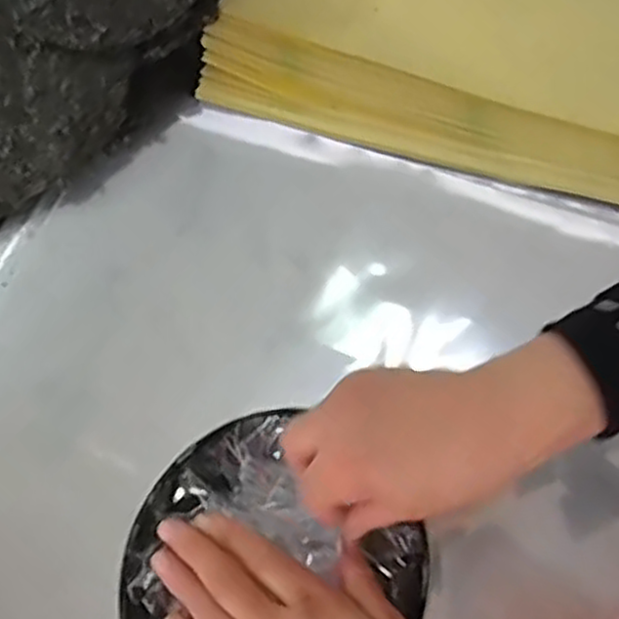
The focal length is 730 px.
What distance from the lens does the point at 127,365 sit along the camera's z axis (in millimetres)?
578

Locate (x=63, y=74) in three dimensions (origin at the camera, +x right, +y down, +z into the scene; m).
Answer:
(-0.202, -0.196, 0.594)

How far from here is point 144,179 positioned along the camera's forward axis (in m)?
0.597

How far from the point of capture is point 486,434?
13.54 inches

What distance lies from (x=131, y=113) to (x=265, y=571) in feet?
1.186

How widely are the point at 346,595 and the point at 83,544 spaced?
226 mm

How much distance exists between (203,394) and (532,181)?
0.996 ft

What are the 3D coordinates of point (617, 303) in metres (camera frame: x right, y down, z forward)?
(0.153, -0.005, 0.360)

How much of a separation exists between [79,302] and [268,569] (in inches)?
10.09

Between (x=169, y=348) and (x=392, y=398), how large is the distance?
258 mm

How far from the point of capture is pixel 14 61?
1.981 ft

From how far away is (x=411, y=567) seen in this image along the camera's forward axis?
0.444 m

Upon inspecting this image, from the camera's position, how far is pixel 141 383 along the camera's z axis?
576 mm

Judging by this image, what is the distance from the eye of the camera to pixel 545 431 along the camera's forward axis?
13.52 inches

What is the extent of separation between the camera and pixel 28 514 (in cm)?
56.7

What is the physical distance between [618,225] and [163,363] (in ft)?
1.172

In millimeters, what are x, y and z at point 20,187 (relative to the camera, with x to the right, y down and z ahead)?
(-226, -99, 585)

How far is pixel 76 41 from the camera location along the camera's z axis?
1.925 ft
